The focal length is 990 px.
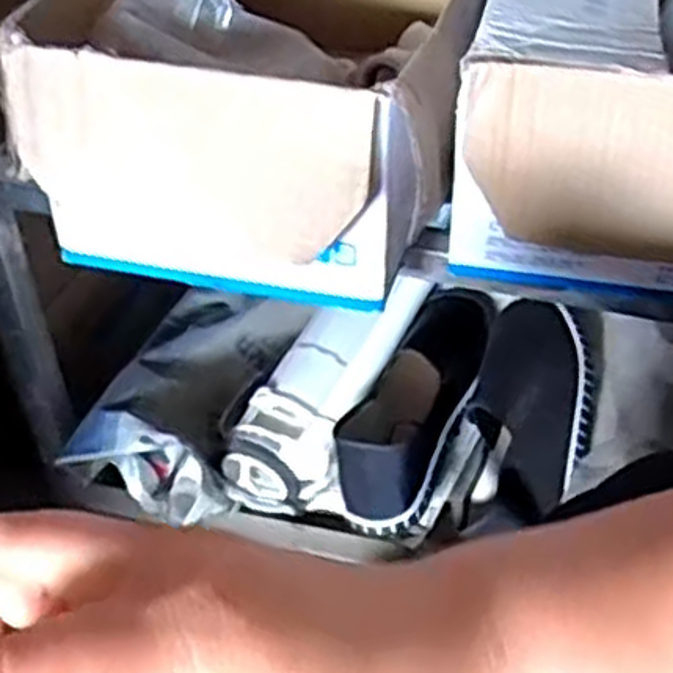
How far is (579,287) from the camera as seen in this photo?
22.93 inches

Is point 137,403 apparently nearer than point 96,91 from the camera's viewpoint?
No

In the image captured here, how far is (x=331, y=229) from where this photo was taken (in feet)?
1.682

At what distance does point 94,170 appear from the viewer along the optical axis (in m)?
0.526

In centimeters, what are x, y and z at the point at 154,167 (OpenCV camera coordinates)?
(-9.3, -8.8, 51.7)

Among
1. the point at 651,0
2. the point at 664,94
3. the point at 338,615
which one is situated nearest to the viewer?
the point at 338,615

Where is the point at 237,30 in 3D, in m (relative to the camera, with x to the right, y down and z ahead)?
(-0.061, -0.189, 0.603)

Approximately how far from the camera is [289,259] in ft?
1.743

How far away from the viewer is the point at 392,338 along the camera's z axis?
0.916 metres

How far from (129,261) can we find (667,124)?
0.315m

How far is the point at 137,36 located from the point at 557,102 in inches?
9.86

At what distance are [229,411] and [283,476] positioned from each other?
0.086m

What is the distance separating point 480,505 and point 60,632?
0.666 m

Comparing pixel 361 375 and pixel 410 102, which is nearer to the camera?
pixel 410 102

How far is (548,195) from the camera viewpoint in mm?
523

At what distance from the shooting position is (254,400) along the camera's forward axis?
919 mm

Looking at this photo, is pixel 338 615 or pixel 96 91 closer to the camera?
pixel 338 615

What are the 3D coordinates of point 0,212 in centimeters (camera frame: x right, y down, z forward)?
(-23.3, -8.9, 71.5)

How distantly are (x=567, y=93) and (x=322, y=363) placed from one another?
1.663ft

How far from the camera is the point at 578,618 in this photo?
25.6 cm

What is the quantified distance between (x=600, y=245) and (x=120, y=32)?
30.1cm

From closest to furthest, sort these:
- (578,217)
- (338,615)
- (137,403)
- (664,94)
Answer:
(338,615)
(664,94)
(578,217)
(137,403)

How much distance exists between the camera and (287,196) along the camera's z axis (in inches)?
20.05
